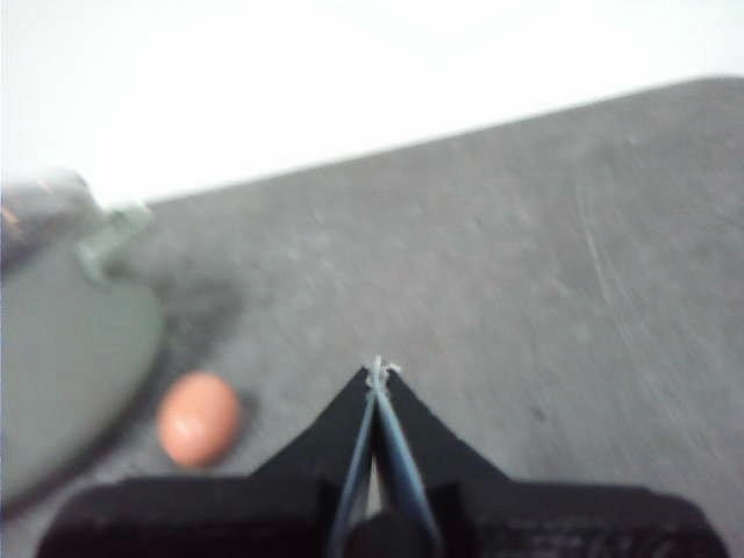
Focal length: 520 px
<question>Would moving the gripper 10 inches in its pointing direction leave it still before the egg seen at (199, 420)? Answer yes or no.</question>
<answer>no</answer>
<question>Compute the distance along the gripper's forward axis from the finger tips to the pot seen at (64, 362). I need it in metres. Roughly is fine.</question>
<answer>0.15 metres</answer>
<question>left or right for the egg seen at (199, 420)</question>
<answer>left</answer>
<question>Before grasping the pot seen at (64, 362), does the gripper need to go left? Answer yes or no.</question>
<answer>yes</answer>
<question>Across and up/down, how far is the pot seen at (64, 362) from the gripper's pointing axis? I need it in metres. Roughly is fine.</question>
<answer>left: 0.18 metres, down: 0.09 metres</answer>
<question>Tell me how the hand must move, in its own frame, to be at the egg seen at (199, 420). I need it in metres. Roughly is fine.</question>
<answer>left: 0.11 metres, down: 0.12 metres, forward: 0.14 metres</answer>
